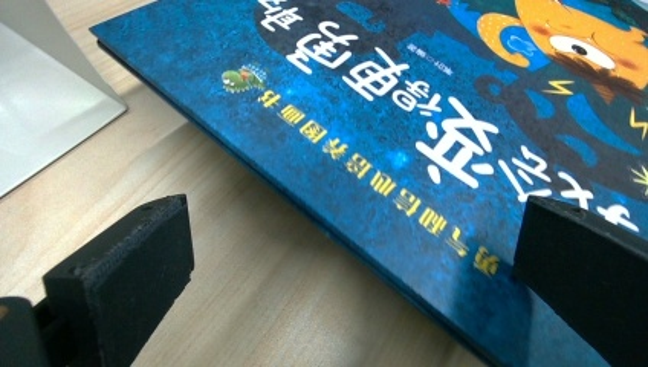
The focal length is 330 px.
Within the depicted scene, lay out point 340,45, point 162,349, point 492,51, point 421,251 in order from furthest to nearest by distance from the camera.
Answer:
1. point 492,51
2. point 340,45
3. point 162,349
4. point 421,251

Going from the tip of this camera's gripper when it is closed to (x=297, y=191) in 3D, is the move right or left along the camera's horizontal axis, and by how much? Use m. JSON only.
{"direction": "left", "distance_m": 0.018}

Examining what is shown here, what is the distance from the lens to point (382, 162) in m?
0.10

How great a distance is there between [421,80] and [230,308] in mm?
112

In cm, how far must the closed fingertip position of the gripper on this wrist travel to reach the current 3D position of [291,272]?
4.1

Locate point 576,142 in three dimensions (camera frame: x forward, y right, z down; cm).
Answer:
(12.3, 9.6, -1.5)

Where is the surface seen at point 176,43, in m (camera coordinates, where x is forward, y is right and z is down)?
(0.115, -0.051, -0.049)

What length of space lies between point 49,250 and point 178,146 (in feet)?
0.20

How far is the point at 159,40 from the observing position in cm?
11.5

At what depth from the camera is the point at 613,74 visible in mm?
164

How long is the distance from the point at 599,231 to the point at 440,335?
0.08m

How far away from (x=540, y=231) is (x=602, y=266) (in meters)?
0.01

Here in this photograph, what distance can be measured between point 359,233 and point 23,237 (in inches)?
4.84

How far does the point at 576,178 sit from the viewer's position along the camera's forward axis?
0.11 metres

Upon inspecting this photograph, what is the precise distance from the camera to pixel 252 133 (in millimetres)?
98

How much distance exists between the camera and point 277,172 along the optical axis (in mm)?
93

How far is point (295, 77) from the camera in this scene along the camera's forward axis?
0.12 m

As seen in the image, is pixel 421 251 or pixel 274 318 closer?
pixel 421 251

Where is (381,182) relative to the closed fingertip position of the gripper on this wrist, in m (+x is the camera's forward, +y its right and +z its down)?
(-0.016, 0.006, -0.007)

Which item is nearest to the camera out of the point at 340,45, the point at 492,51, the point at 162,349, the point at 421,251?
the point at 421,251

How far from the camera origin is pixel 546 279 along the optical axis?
0.08m

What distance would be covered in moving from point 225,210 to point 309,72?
6.5cm

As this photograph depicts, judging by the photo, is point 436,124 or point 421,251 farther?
point 436,124

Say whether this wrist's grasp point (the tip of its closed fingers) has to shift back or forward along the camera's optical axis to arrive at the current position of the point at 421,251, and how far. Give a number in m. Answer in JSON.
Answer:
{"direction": "back", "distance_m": 0.026}

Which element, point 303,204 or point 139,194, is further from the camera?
point 139,194

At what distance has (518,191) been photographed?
0.336ft

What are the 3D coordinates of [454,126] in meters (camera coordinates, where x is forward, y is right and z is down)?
(0.115, 0.046, -0.020)
